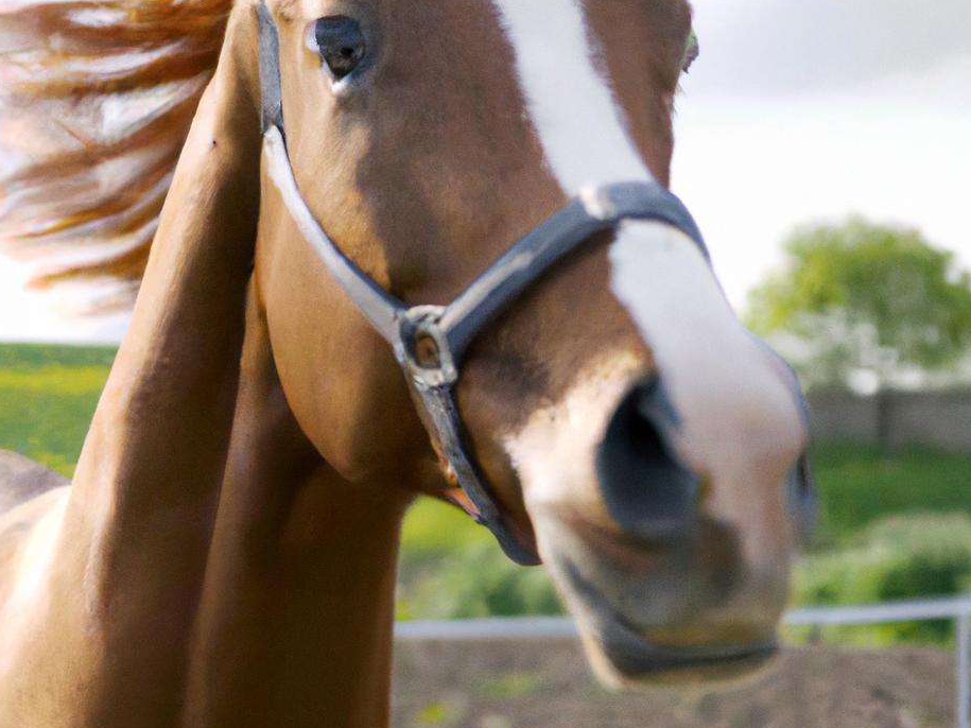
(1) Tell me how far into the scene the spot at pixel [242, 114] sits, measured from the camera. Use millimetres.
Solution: Somewhere near 1184 mm.
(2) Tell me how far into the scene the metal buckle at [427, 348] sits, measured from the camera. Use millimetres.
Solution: Somewhere near 990 mm.
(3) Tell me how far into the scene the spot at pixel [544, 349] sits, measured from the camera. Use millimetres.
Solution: Somewhere near 936 mm.
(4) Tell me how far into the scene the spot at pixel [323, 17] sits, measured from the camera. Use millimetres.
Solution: Somewhere near 1063 mm.
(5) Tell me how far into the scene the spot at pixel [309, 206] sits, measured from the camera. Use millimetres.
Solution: Somewhere near 1074 mm.
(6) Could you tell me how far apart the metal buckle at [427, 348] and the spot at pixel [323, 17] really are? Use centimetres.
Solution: Roughly 23.2 cm.
